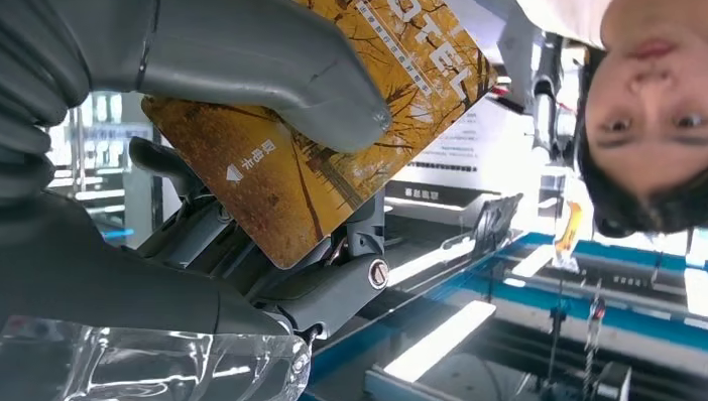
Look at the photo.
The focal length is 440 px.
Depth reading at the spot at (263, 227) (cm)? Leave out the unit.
11.9

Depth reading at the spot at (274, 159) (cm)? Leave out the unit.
11.9

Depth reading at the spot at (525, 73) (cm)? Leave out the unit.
298.0

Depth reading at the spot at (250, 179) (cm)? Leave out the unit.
11.8

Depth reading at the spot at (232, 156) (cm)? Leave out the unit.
11.8

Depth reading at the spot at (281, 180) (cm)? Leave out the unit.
11.9

